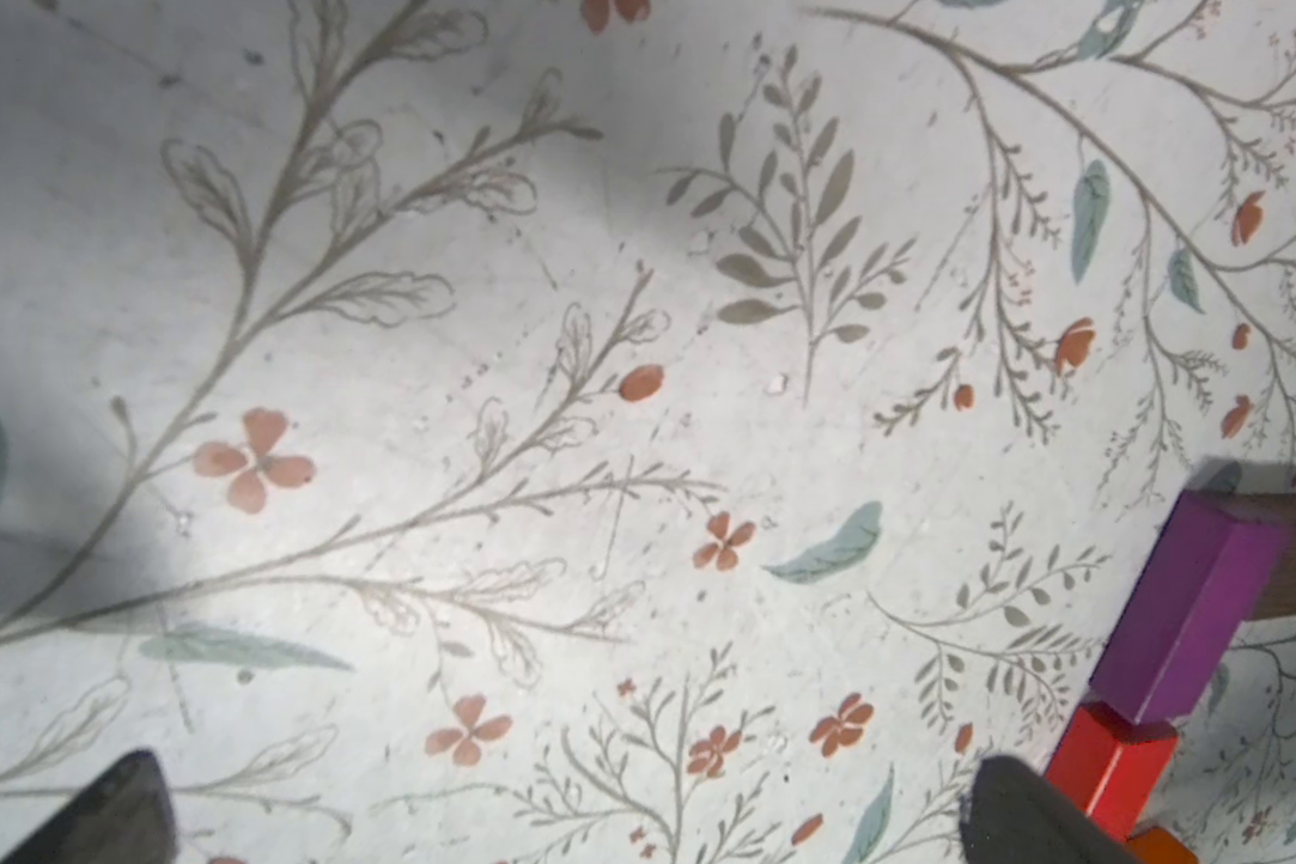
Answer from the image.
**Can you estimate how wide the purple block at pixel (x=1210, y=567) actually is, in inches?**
About 1.1 inches, judging by the image.

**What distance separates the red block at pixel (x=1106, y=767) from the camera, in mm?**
Its depth is about 218 millimetres.

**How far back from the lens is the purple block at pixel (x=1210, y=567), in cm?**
It's about 20.1 centimetres away.

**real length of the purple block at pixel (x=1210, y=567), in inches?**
My estimate is 2.3 inches.

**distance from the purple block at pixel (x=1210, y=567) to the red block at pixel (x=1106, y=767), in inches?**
That's roughly 2.4 inches.

